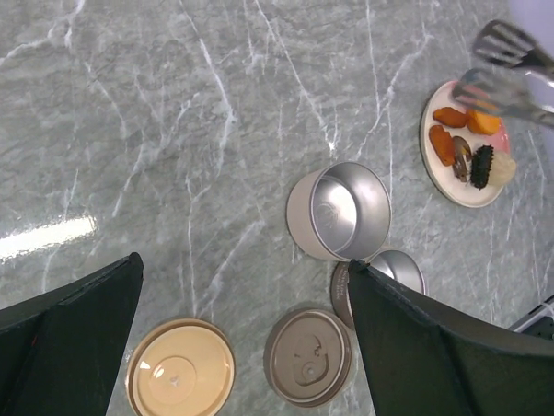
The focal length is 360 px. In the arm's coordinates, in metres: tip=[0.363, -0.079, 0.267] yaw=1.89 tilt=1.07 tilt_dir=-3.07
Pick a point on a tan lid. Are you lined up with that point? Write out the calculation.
Tan lid: pixel (180, 375)
Going straight down, the gripper lands at: (154, 268)
Gap right in the image: about 0.031 m
Gap up in the image: about -0.109 m
Image right, in the arm's axes = (cos(yaw), sin(yaw)) = (cos(1.89), sin(1.89)) = (-0.314, 0.949)
Image up, in the arm's axes = (-sin(yaw), cos(yaw)) = (-0.949, -0.314)
Move = gap right * image right + gap up * image up = 0.031 * (-0.314, 0.949) + (-0.109) * (-0.949, -0.314) = (0.094, 0.064) m
Target = tip + move = (0.363, -0.079) + (0.094, 0.064) = (0.457, -0.015) m
Distance to move = sqrt(0.094^2 + 0.064^2) = 0.114 m
Lined up (within 0.02 m)? 0.114 >= 0.02, so no
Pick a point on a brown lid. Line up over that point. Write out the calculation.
Brown lid: pixel (307, 358)
Going straight down, the gripper lands at: (154, 268)
Gap right in the image: about 0.188 m
Gap up in the image: about -0.106 m
Image right, in the arm's axes = (cos(yaw), sin(yaw)) = (cos(1.89), sin(1.89)) = (-0.314, 0.949)
Image up, in the arm's axes = (-sin(yaw), cos(yaw)) = (-0.949, -0.314)
Move = gap right * image right + gap up * image up = 0.188 * (-0.314, 0.949) + (-0.106) * (-0.949, -0.314) = (0.042, 0.212) m
Target = tip + move = (0.363, -0.079) + (0.042, 0.212) = (0.405, 0.133) m
Distance to move = sqrt(0.042^2 + 0.212^2) = 0.216 m
Lined up before the move (within 0.02 m)? 0.216 >= 0.02, so no
